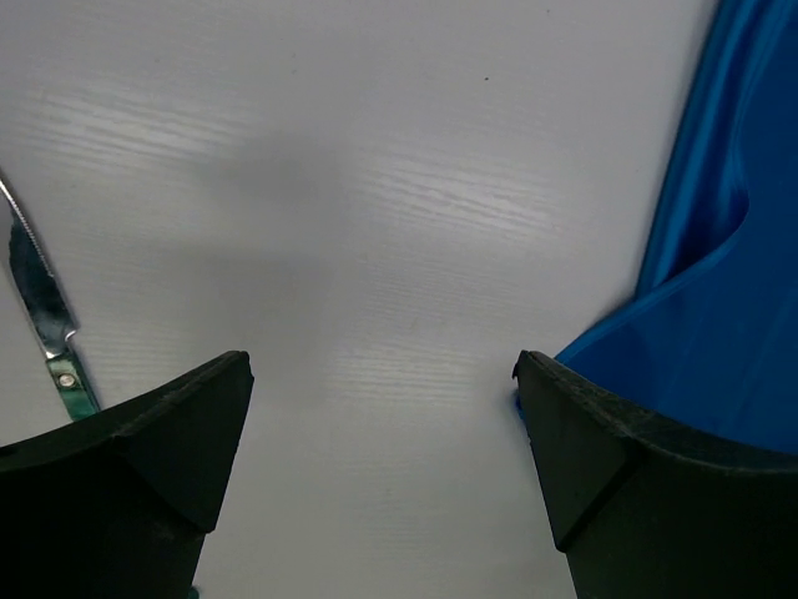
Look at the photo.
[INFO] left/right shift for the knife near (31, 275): Left by 0.166 meters.
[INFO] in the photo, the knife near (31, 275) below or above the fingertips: Above.
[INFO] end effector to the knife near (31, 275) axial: 0.072 meters.
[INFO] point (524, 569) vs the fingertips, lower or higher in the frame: Lower.
